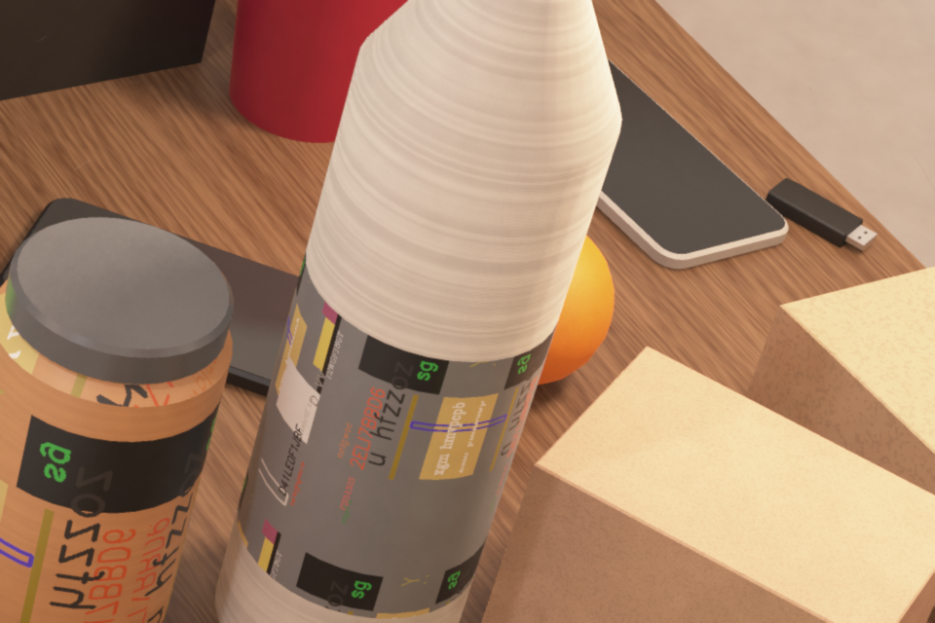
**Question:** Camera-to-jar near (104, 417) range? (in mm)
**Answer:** 1049

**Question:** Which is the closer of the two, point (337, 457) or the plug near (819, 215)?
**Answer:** point (337, 457)

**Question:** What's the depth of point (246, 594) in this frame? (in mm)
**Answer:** 1135

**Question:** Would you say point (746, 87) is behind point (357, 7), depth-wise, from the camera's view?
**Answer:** yes

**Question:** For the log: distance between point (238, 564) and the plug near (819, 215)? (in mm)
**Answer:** 420

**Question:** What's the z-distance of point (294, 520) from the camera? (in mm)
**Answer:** 1104

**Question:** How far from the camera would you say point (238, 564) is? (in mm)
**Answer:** 1139

